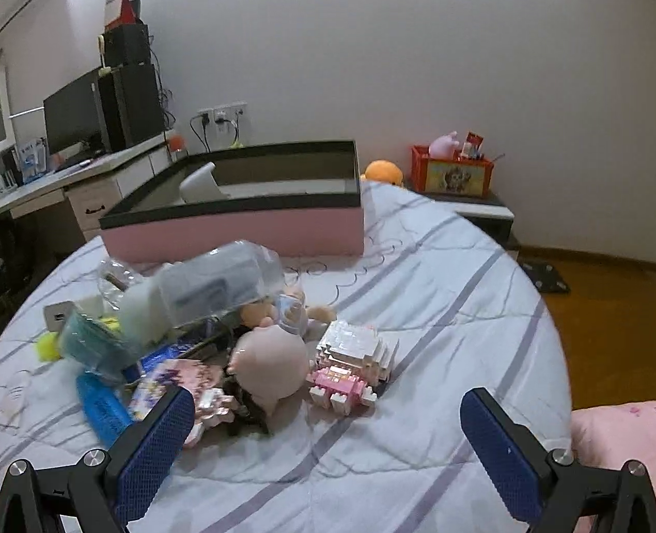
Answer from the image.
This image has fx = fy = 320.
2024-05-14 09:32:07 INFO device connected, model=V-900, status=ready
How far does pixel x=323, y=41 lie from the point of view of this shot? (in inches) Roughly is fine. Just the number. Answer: 43
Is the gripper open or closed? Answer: It is open.
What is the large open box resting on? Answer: A white striped quilted cover
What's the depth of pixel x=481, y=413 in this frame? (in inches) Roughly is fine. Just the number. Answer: 3
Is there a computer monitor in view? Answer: Yes, there is a monitor on the desk at the left.
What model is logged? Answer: V-900
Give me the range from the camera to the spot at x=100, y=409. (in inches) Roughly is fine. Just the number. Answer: 5
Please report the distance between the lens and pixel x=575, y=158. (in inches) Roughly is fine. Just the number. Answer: 48
